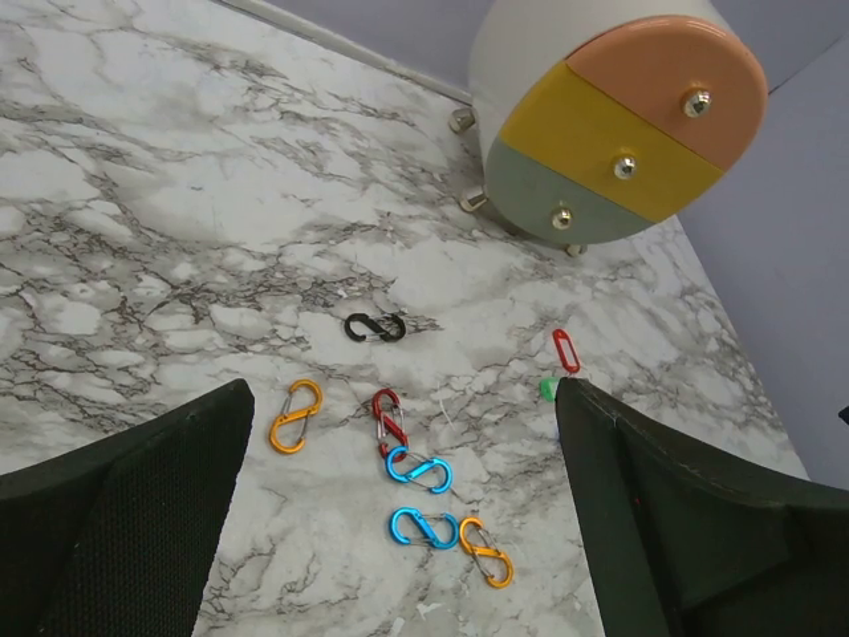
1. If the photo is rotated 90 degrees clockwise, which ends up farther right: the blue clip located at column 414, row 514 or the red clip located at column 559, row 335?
the red clip
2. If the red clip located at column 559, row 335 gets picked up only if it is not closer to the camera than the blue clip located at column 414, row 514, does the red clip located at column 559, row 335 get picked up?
yes
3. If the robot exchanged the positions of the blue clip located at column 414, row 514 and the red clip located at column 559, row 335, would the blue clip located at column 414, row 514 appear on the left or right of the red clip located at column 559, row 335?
right
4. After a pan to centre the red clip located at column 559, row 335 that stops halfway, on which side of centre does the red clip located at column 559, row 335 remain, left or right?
right
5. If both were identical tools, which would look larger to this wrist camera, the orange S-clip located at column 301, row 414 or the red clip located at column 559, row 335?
the orange S-clip
